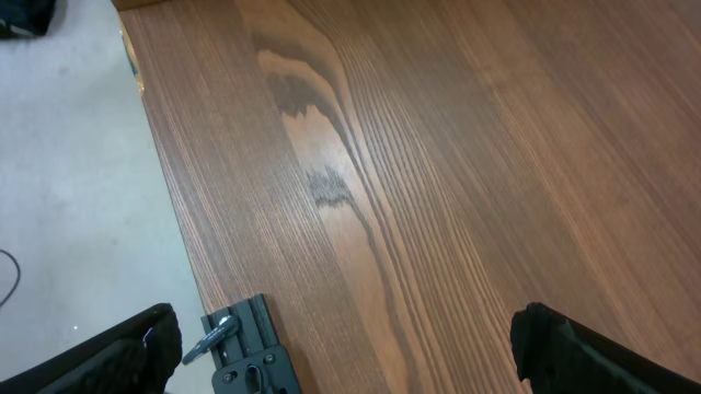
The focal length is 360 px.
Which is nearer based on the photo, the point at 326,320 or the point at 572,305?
the point at 326,320

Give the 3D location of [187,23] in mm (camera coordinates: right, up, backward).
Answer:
(-215, 228, -460)

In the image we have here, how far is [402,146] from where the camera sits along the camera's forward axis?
43.6 centimetres

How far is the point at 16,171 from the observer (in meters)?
0.404

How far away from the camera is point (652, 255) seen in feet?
1.397

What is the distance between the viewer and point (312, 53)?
18.30 inches

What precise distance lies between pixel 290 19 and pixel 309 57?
6.7 centimetres

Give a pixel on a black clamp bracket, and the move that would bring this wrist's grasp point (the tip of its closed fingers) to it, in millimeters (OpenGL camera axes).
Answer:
(251, 356), offset (-92, -111, -229)

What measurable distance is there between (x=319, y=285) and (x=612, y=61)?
52.8 cm

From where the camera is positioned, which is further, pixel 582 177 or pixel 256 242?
pixel 582 177

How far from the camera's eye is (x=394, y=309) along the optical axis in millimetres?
375

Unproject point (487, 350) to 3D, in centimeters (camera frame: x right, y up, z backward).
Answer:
(14.2, -16.1, -37.2)

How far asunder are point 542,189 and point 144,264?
47.3cm

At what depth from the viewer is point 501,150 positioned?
1.472 ft

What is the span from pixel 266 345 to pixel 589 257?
0.377 metres

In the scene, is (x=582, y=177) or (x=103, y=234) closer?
(x=103, y=234)

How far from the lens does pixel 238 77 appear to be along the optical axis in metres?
0.442

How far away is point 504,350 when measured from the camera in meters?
0.373
